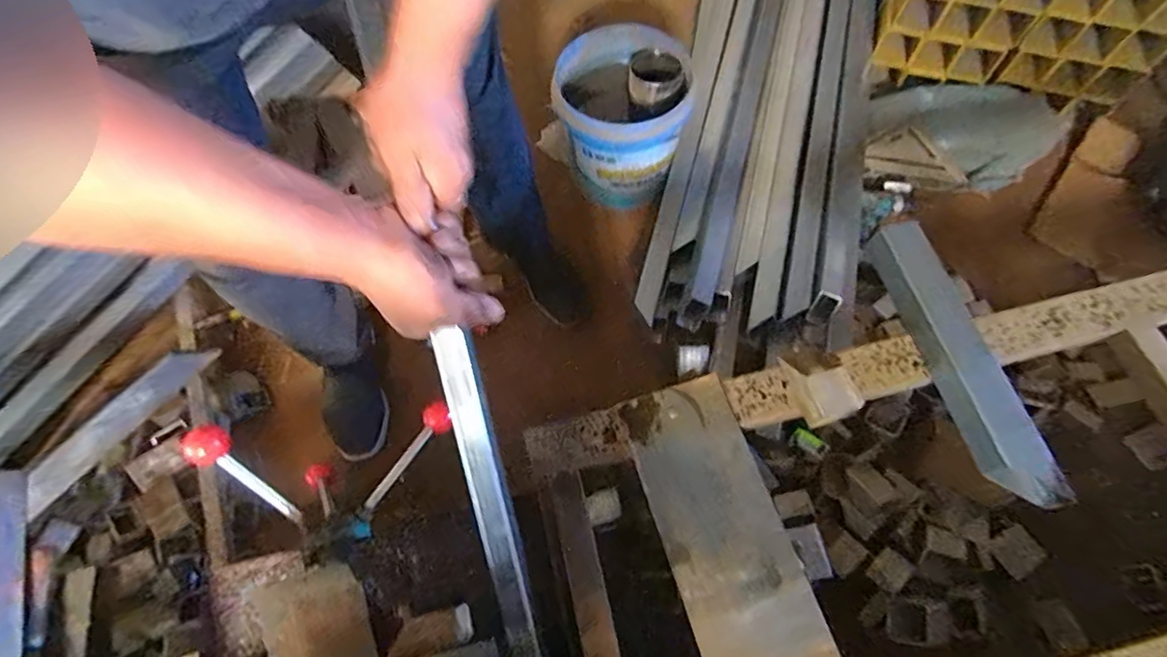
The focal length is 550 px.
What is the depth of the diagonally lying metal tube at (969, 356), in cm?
52.7
